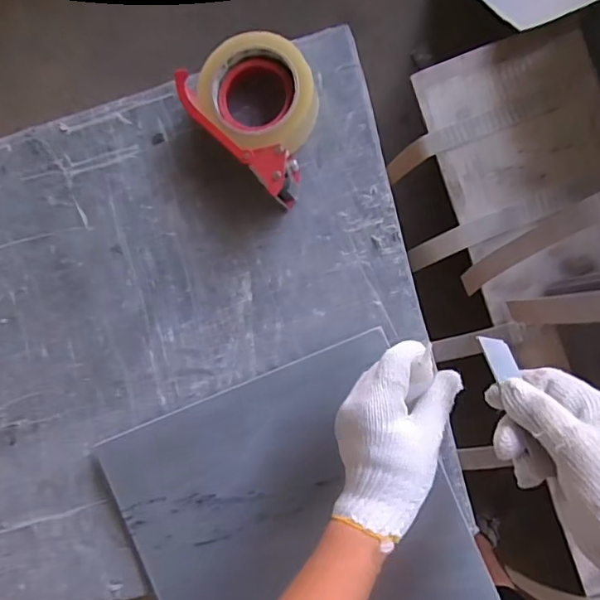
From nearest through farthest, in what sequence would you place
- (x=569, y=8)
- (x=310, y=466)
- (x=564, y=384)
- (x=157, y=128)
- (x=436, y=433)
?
(x=564, y=384) < (x=436, y=433) < (x=310, y=466) < (x=157, y=128) < (x=569, y=8)

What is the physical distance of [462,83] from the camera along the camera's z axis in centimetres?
89.0

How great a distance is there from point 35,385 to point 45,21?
106.4 centimetres

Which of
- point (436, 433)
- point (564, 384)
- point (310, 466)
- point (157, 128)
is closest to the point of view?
point (564, 384)

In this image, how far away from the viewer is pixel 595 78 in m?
0.845

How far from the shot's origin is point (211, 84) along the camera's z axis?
0.487m

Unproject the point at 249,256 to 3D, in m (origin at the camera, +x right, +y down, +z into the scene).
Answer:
(-0.050, -0.043, 0.521)

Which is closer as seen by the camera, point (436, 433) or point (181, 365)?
point (436, 433)

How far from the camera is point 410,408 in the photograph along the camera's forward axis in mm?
395

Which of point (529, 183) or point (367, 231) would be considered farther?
point (529, 183)

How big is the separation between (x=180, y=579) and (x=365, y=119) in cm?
48.0

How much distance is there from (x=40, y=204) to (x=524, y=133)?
74.3 centimetres

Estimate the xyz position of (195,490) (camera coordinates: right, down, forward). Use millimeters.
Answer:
(-99, 182, 504)

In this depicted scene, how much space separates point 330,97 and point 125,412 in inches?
14.76

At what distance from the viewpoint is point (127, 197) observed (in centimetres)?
54.4

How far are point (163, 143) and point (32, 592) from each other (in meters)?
0.485

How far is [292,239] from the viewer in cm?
51.4

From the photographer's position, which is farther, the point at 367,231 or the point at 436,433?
the point at 367,231

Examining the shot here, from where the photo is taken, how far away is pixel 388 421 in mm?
373

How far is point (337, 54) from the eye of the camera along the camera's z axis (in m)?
0.510

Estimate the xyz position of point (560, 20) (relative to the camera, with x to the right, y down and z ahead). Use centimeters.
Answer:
(42.2, -45.3, 85.2)

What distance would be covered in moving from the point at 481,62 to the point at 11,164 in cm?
73.9

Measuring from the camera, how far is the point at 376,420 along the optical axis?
14.74 inches
